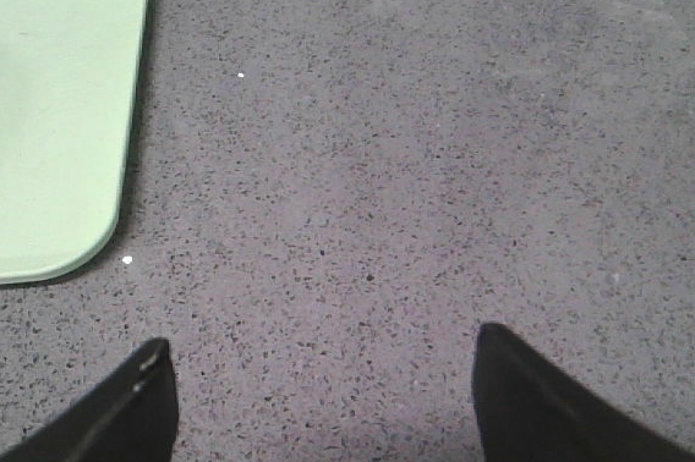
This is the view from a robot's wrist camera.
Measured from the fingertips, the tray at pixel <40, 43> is 364 millimeters away.
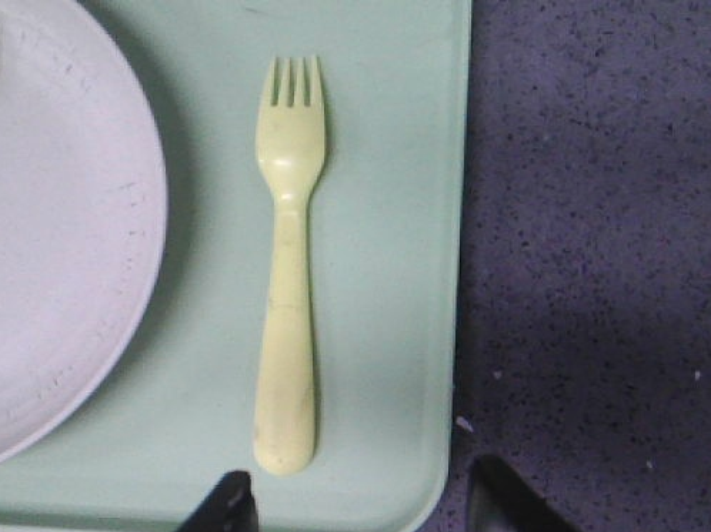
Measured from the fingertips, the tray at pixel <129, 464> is 168 millimeters away.
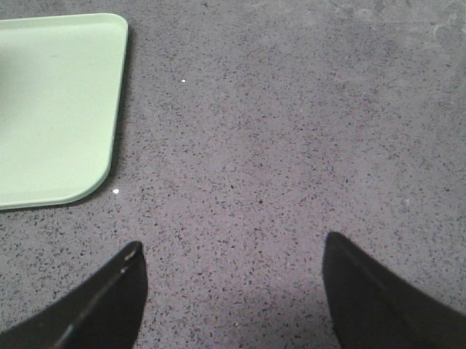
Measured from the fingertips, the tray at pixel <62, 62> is 366 millimeters away.
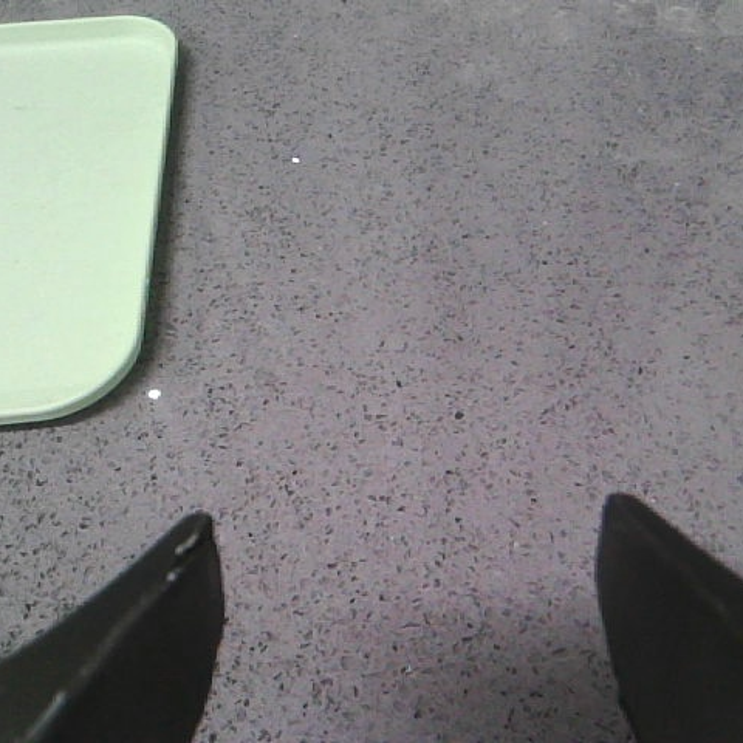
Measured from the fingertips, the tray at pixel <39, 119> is 369 millimeters away.
